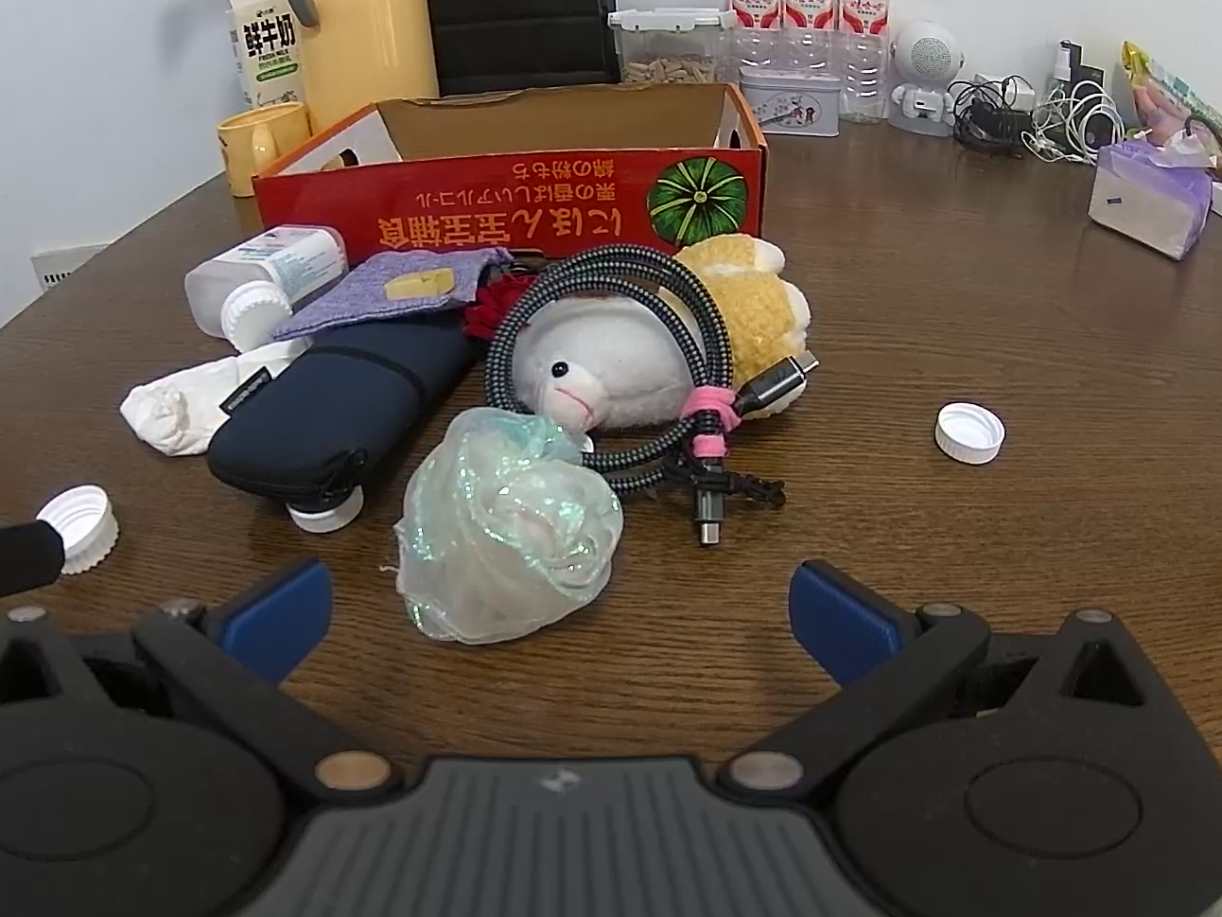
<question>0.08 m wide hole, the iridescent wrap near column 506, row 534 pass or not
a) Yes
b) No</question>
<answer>a</answer>
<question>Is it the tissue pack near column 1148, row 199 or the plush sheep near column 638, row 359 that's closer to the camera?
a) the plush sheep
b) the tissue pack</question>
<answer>a</answer>
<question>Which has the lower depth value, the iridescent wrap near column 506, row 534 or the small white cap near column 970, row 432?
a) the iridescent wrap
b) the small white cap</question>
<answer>a</answer>
